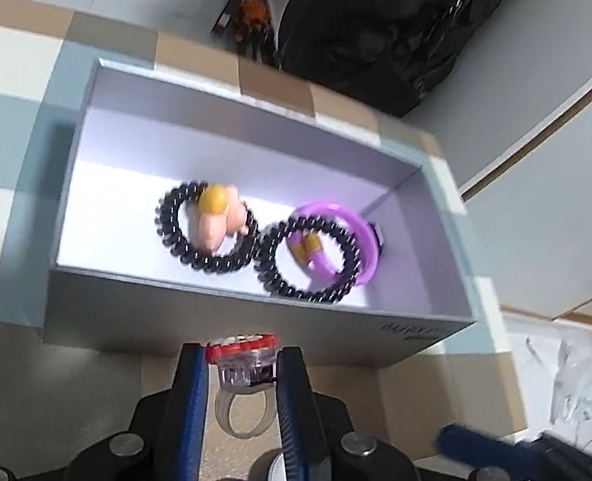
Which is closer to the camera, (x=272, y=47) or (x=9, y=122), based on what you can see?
(x=9, y=122)

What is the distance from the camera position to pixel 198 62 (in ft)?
0.942

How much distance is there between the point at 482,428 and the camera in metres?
0.251

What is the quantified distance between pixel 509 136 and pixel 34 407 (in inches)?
19.63

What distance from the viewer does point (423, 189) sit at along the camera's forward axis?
0.236 m

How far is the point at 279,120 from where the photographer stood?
0.648 ft

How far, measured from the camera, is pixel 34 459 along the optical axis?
12.0 cm

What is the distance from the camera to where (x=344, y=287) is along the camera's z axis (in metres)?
0.218

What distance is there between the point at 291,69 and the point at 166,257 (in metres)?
0.467

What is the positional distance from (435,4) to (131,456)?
1.670 ft

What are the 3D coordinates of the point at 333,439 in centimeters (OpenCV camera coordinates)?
(0.8, 4.0, 8.3)

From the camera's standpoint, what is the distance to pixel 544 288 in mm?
864

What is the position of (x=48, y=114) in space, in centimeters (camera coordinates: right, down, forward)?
(-12.6, -6.7, 19.7)

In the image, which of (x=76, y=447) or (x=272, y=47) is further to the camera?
(x=272, y=47)

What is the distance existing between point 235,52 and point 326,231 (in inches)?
37.15

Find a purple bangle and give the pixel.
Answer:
(372, 248)

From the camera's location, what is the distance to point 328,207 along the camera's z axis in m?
0.252

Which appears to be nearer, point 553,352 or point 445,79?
point 445,79
